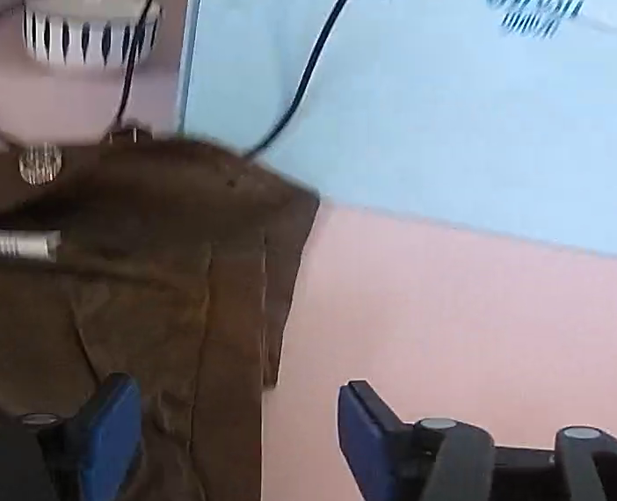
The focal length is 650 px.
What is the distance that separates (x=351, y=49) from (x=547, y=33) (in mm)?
107

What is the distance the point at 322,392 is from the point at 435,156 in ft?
0.564

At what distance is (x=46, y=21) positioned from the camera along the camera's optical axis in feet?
1.437

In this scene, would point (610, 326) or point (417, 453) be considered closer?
point (417, 453)

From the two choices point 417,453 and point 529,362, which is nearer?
point 417,453

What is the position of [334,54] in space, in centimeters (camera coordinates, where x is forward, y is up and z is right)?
(33.3, 10.1, 1.5)

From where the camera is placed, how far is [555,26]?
1.056ft

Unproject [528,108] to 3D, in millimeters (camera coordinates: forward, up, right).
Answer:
(349, 78, 125)

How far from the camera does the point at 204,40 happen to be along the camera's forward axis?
0.328 m

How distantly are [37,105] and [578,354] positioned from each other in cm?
36.0

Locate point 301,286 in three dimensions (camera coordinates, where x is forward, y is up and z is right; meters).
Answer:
(0.304, -0.017, -0.003)

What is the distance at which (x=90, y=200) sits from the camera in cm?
24.6

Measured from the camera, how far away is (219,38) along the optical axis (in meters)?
0.328

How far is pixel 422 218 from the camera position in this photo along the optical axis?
381mm

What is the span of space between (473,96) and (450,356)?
0.146 m

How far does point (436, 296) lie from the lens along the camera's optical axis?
32.1cm

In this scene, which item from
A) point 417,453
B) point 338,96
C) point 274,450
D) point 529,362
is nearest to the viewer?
point 417,453

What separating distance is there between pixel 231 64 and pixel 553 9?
0.575 feet

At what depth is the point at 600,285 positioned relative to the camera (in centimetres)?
36.2

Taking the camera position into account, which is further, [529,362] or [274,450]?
[529,362]

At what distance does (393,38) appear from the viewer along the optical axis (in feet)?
1.073

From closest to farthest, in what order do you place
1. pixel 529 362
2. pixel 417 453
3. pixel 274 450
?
pixel 417 453, pixel 274 450, pixel 529 362
